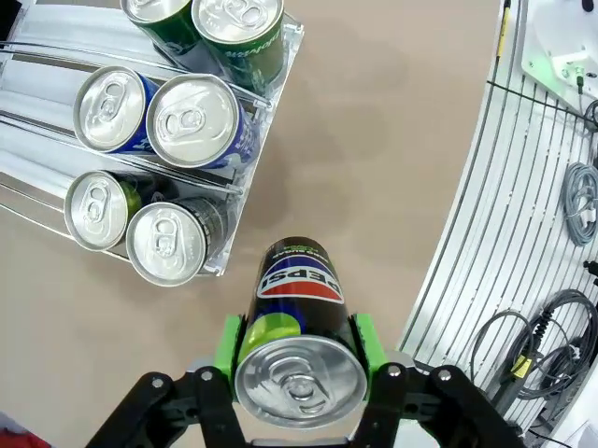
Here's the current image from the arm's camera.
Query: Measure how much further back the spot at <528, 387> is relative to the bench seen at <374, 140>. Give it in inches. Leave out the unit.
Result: 8.8
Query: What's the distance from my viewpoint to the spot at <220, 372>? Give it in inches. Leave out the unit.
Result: 4.1
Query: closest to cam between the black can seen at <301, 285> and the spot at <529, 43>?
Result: black can seen at <301, 285>
